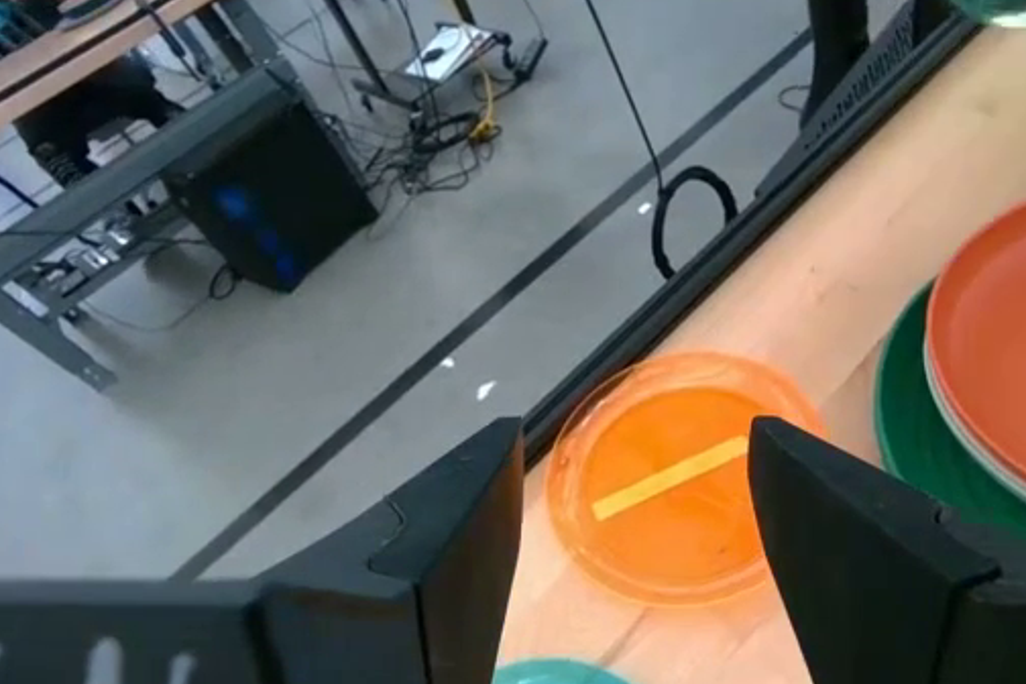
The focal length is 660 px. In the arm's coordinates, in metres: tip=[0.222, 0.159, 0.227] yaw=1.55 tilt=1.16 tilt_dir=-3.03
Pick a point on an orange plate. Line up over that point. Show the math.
Orange plate: pixel (670, 501)
Spot straight below the gripper: below the picture
Gap right in the picture ≈ -0.027 m
Gap up in the picture ≈ 0.129 m
Picture right, in the arm's axes = (cos(yaw), sin(yaw)) = (cos(1.55), sin(1.55)) = (0.021, 1.000)
Picture up, in the arm's axes = (-sin(yaw), cos(yaw)) = (-1.000, 0.021)
Move = gap right * picture right + gap up * picture up = -0.027 * (0.021, 1.000) + 0.129 * (-1.000, 0.021) = (-0.130, -0.024) m
Target = tip + move = (0.222, 0.159) + (-0.130, -0.024) = (0.092, 0.135) m
Length of the move = sqrt((-0.130)^2 + (-0.024)^2) = 0.132 m
Lined up already (within 0.02 m)? 0.132 >= 0.02, so no
